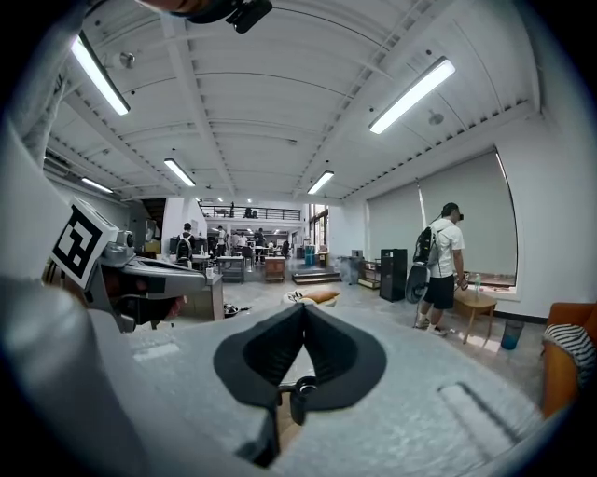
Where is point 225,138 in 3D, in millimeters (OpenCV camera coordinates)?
(-1280, -1617, 1946)

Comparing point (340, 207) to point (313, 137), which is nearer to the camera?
point (313, 137)

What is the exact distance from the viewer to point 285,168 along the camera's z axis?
3.042 meters

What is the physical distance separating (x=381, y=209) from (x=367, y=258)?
149.6cm

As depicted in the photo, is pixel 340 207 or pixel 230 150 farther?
pixel 340 207

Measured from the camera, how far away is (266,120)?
1689mm

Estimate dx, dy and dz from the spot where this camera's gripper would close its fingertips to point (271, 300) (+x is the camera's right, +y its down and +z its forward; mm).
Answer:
(-592, 1325, 2606)

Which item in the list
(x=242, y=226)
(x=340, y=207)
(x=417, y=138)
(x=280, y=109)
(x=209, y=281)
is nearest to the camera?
(x=209, y=281)

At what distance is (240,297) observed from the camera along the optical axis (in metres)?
2.746

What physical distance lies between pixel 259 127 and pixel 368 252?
4.082m

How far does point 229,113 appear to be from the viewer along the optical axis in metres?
1.462

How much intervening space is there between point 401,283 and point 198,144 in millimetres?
4725

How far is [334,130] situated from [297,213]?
19.656ft

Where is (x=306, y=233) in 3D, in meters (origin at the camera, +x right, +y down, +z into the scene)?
(0.302, -0.024, 7.781)

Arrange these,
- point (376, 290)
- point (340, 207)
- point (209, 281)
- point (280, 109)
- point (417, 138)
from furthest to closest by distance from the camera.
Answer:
point (340, 207), point (376, 290), point (417, 138), point (280, 109), point (209, 281)

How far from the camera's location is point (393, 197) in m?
3.182

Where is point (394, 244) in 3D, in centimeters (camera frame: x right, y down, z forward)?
(233.9, 27.2, 316.3)

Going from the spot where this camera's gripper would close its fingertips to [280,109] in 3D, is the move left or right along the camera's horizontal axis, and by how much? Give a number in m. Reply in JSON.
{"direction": "left", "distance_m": 0.269}

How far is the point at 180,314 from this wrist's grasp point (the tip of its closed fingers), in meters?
2.164

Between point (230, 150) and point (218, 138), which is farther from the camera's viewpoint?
point (230, 150)

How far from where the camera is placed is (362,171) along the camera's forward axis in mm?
3119

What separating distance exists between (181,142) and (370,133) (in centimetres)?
326.6

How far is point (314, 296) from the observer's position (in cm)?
199.5

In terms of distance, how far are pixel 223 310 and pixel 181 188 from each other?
169.86 inches

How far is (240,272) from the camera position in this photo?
405.9 cm

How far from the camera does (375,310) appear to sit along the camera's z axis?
2.073 metres

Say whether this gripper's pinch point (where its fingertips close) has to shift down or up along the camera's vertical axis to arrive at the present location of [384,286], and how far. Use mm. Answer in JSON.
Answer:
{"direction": "down", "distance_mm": 1039}
